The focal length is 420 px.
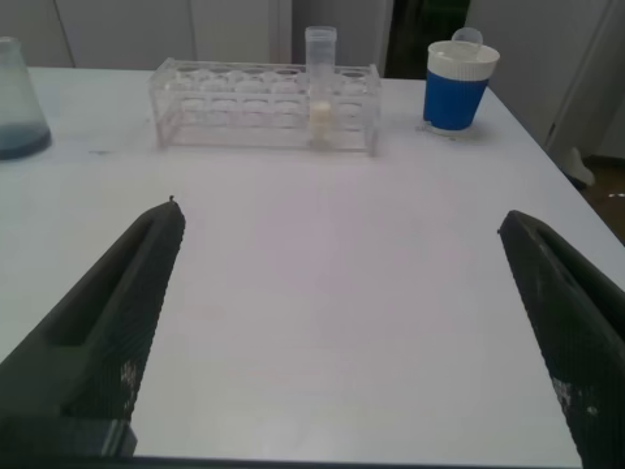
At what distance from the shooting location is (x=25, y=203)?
1.232 ft

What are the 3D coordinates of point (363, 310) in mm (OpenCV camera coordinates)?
(36, 53, 294)

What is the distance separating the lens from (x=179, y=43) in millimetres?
1301

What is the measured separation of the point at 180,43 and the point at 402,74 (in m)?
1.571

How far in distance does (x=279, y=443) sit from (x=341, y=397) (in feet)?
0.143

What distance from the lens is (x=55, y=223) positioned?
35.6 centimetres

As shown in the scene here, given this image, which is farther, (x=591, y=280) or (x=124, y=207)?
(x=124, y=207)

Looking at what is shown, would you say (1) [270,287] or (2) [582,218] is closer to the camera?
(1) [270,287]

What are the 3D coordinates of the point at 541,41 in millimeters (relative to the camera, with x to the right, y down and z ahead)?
(746, -631, 1386)

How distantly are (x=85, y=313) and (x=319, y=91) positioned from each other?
1.296ft

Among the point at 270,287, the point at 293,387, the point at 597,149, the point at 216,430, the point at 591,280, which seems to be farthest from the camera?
the point at 597,149

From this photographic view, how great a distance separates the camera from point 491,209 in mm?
393

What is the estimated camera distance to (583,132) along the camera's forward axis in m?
1.670

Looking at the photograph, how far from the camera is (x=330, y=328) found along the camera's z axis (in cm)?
28.1

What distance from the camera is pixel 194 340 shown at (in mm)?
270

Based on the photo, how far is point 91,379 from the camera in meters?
0.071

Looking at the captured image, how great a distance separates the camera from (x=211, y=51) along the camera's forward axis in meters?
1.251

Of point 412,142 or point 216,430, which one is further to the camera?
point 412,142

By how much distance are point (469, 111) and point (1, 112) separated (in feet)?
1.616

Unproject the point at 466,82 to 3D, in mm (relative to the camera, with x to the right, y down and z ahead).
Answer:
(168, -166, 464)

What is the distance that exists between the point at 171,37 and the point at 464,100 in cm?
110.8

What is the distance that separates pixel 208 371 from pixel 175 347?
0.098ft

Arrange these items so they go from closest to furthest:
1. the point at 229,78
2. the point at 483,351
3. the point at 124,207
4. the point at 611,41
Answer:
the point at 483,351, the point at 124,207, the point at 229,78, the point at 611,41
